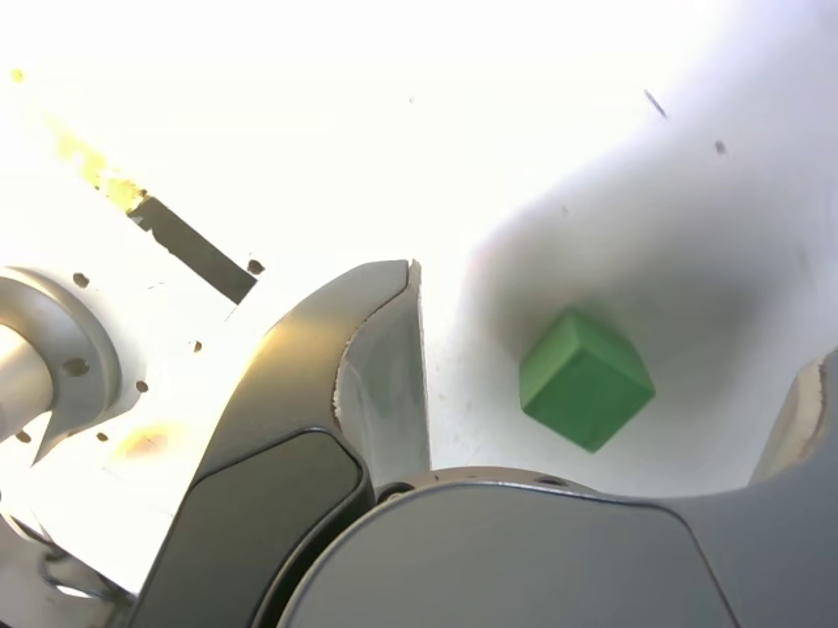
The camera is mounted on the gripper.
nearer the camera, the green cube or the strip ... the green cube
width across the green cube ... 5.2 centimetres
